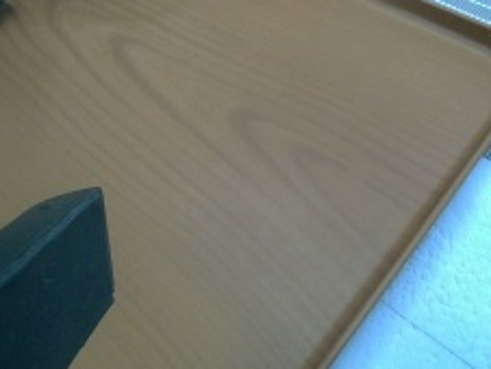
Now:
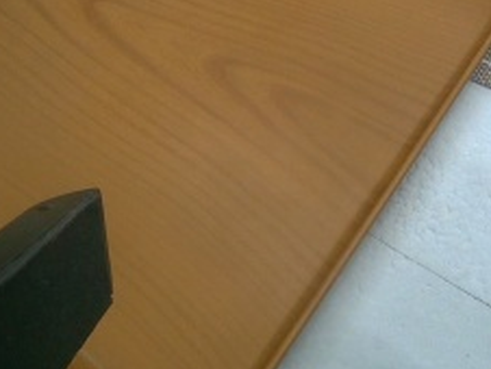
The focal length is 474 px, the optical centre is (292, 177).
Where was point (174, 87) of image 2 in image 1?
[196, 135]
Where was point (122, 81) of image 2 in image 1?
[145, 124]
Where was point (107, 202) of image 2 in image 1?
[121, 244]
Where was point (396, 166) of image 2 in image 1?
[408, 233]
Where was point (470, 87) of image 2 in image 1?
[482, 163]
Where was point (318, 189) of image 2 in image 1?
[331, 250]
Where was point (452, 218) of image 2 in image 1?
[460, 290]
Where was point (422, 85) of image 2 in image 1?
[436, 156]
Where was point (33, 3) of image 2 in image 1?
[63, 38]
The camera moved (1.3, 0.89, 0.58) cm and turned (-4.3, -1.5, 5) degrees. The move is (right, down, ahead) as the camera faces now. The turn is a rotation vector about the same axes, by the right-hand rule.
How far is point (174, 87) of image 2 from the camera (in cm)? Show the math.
Match in image 1: (196, 135)
Lens distortion: small
Corrected for the turn = (196, 135) rotated by (4.3, 1.5, -5) degrees = (203, 107)
Shift in x = 203 - 174 = 29 px
Pixels from centre = 203 - 292 = -89 px
Depth = (focal length · move right - pixels from centre · move ahead) / shift = (474 · 1.3 - (-89) · 0.58) / 29 = (616.2 - (-51.62)) / 29 = 667.82 / 29 = 23.0 cm
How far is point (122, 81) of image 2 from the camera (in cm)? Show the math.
Match in image 1: (145, 124)
Lens distortion: small
Corrected for the turn = (145, 124) rotated by (4.3, 1.5, -5) degrees = (151, 101)
Shift in x = 151 - 122 = 29 px
Pixels from centre = 151 - 292 = -141 px
Depth = (focal length · move right - pixels from centre · move ahead) / shift = (474 · 1.3 - (-141) · 0.58) / 29 = (616.2 - (-81.78)) / 29 = 697.98 / 29 = 24.1 cm
